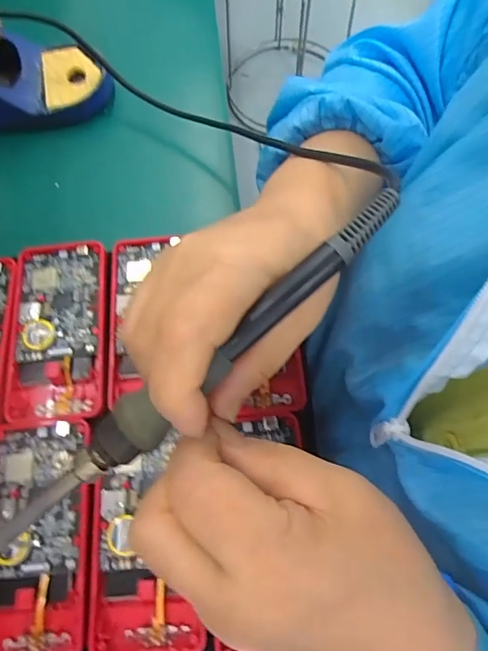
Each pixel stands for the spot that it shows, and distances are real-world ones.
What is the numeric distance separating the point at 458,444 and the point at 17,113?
15.64 inches

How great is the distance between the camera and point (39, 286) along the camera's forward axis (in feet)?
1.029

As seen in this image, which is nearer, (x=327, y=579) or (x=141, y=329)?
(x=327, y=579)

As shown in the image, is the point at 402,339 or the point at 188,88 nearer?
the point at 402,339

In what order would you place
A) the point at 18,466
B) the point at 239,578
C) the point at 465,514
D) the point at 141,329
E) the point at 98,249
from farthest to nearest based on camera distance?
the point at 98,249 > the point at 18,466 > the point at 465,514 > the point at 141,329 > the point at 239,578

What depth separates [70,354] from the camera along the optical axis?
0.990 feet

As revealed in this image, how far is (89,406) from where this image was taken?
0.964 feet

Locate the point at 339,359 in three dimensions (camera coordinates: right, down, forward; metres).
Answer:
(0.060, 0.020, 0.287)

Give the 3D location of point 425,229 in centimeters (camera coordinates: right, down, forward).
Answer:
(8.7, -4.6, 21.2)

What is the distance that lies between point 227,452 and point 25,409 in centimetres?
17.4

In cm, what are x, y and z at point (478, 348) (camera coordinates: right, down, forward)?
(9.2, 0.8, 18.0)

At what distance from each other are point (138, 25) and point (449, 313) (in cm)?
60.3

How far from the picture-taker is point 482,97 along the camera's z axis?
206 mm

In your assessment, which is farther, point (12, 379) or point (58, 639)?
point (12, 379)

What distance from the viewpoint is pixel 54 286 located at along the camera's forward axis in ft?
1.029

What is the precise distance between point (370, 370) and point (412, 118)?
143 millimetres

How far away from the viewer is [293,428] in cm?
28.4

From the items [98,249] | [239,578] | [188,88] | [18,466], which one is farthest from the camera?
[188,88]

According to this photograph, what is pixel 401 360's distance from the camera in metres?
0.244

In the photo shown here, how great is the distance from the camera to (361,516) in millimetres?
168

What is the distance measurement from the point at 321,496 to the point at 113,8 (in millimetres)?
650

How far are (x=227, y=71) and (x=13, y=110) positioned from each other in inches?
43.19

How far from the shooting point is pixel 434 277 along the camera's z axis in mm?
213
